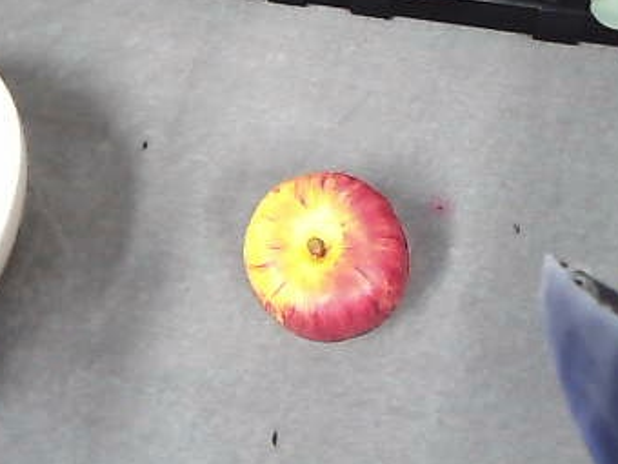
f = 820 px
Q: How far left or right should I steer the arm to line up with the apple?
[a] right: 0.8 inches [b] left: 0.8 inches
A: a
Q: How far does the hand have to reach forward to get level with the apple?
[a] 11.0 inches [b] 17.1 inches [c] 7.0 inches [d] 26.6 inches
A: c
